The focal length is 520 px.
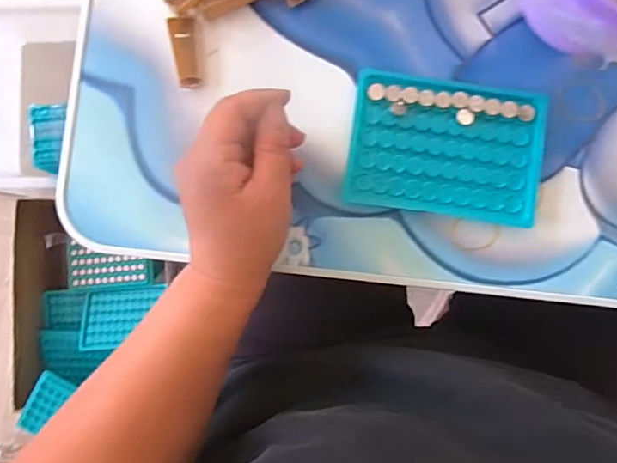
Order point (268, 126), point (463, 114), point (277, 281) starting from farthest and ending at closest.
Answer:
1. point (277, 281)
2. point (463, 114)
3. point (268, 126)

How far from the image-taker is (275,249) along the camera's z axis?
1.043 feet

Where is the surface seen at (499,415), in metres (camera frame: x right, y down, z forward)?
(0.105, 0.100, 0.290)

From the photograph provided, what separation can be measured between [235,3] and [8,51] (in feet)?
2.239

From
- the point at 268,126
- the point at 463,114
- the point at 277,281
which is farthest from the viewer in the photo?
the point at 277,281

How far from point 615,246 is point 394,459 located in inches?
8.96

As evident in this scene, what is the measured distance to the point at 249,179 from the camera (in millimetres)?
303

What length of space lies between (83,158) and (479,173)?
0.919ft

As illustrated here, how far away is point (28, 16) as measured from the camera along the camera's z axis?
875 mm

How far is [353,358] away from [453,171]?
0.145 metres

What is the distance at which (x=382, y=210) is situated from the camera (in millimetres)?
366

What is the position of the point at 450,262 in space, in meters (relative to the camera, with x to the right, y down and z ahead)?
(0.100, 0.021, 0.364)

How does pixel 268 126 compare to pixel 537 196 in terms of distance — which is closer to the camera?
pixel 268 126

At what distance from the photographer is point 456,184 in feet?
1.179

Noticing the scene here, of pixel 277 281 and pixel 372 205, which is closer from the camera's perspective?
pixel 372 205

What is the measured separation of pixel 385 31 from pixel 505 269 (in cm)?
18.9

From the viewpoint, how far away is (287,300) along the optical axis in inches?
22.43

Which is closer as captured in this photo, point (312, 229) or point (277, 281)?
point (312, 229)

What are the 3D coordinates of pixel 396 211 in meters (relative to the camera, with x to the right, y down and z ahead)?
(0.062, -0.015, 0.366)

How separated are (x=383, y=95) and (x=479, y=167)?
0.083m

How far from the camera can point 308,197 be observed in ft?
1.182

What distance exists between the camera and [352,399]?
315 millimetres

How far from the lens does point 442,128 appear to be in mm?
358
